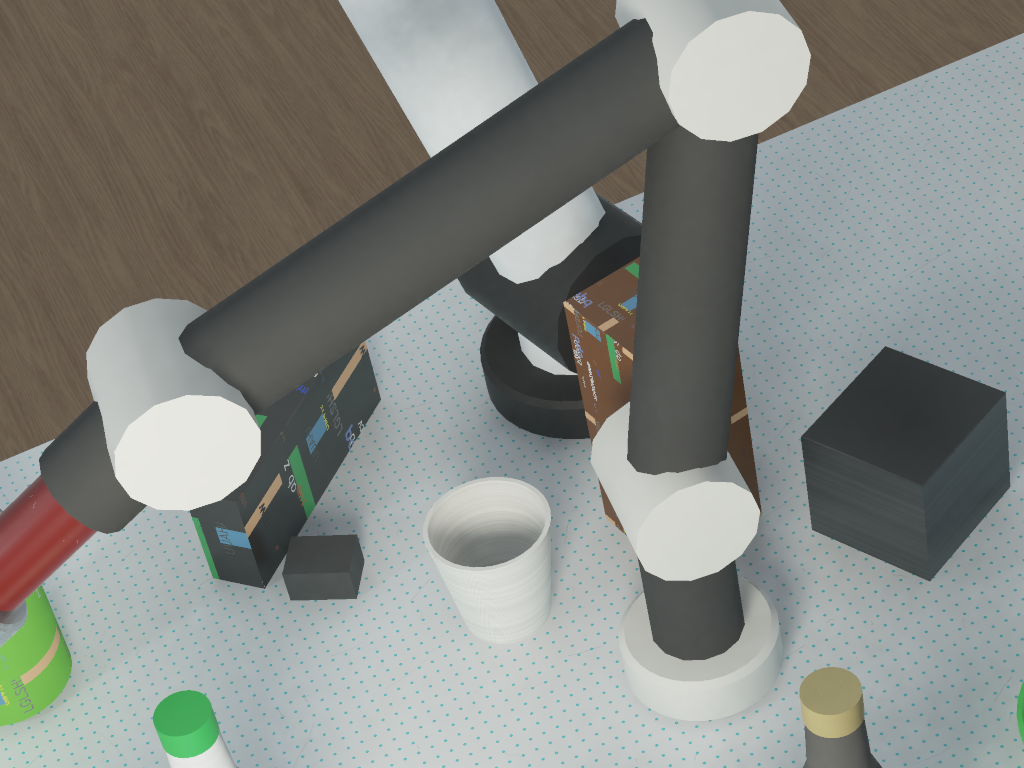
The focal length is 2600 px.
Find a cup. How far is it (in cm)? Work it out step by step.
Position in the image: (492, 538)
Opposite edges: (487, 478), (487, 640)
Size in pixels = 640 - 478 = 162 px
Real size: about 10.0 cm
Depth = focal length * real size / size in pixels = 2600 * 10.0 / 162 = 160.5 cm
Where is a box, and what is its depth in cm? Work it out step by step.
Position in the image: (907, 462)
Opposite edges: (865, 552), (946, 369)
Size in pixels = sqrt((946 - 865)^2 + (552 - 369)^2) = 200 px
Real size: about 12.4 cm
Depth = focal length * real size / size in pixels = 2600 * 12.4 / 200 = 161.2 cm
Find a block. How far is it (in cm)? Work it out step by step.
Position in the image: (323, 567)
Opposite edges: (283, 569), (363, 566)
Size in pixels = sqrt((363 - 283)^2 + (569 - 566)^2) = 80 px
Real size: about 5.1 cm
Depth = focal length * real size / size in pixels = 2600 * 5.1 / 80 = 165.7 cm
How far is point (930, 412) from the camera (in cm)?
158.1
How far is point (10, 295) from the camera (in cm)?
336.4
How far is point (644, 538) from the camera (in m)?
1.43
